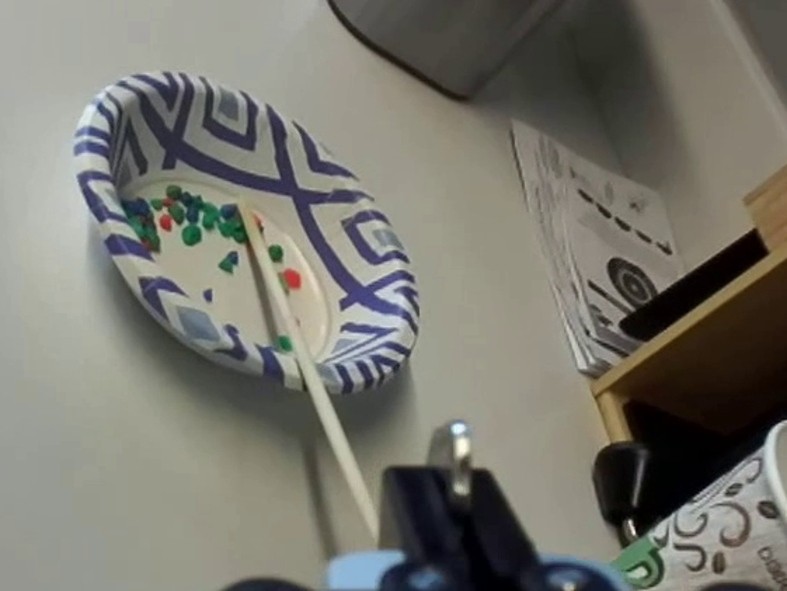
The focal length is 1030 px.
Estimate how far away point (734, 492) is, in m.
0.338
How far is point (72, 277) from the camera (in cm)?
36.1
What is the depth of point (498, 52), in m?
0.607
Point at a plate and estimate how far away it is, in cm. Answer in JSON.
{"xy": [359, 218], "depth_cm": 42.9}
